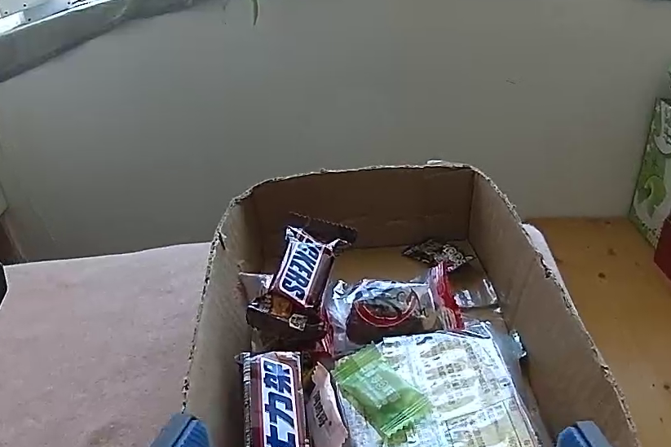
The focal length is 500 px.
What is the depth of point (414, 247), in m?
0.35
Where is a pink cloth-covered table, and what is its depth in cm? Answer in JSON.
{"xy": [49, 362], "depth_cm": 29.4}
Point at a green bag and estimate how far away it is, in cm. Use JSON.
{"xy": [669, 157], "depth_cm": 69.5}
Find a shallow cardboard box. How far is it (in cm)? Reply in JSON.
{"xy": [212, 296], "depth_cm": 24.7}
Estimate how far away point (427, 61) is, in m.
0.67
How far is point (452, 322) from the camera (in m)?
0.27
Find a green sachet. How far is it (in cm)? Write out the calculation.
Pixel: (380, 389)
Edges: (358, 409), (398, 375)
Size in pixels = sqrt((398 - 358)**2 + (409 - 375)**2) = 52 px
Physical size ~ 2.4 cm
Depth = focal length * physical size / size in pixels = 500 * 2.4 / 52 = 23.1 cm
